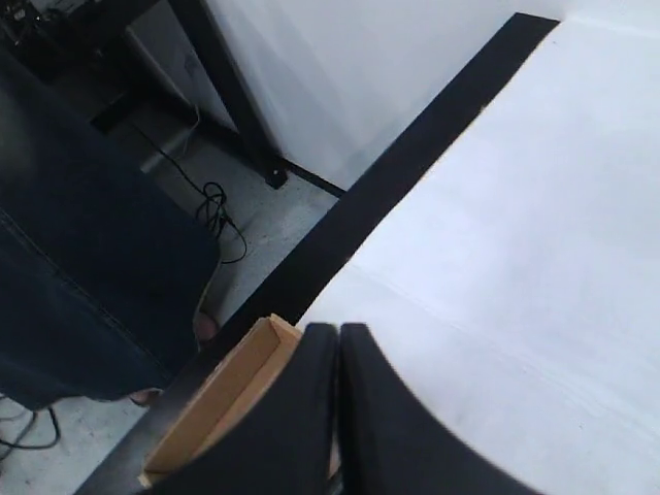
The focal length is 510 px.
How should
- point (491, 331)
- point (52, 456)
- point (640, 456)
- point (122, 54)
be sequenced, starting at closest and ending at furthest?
1. point (640, 456)
2. point (491, 331)
3. point (52, 456)
4. point (122, 54)

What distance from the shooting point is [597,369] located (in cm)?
37.1

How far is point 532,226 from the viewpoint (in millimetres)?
451

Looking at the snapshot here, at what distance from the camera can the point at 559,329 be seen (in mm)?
395

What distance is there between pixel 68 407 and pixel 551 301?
4.371 feet

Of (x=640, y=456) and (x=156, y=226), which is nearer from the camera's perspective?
(x=640, y=456)

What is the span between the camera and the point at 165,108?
1.957 meters

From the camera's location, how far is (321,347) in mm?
101

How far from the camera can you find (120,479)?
42.8 cm

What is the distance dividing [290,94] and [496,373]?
957 millimetres

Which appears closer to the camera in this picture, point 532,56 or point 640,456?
point 640,456

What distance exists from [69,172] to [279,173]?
751mm

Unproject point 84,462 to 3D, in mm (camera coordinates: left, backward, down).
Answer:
(594, -1239, 572)

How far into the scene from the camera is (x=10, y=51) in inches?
36.30

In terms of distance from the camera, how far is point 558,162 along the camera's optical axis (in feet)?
1.576

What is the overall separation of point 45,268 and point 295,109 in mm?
668

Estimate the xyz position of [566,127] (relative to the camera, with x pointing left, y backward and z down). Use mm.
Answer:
(-230, -500, -96)

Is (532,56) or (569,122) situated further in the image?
(532,56)

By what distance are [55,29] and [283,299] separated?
2.499 ft

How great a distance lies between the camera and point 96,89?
2.082 meters

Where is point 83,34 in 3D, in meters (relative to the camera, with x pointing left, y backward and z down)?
(0.468, -0.972, -0.361)

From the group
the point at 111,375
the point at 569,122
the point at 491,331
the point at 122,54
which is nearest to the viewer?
the point at 491,331

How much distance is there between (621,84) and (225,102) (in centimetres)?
102.9
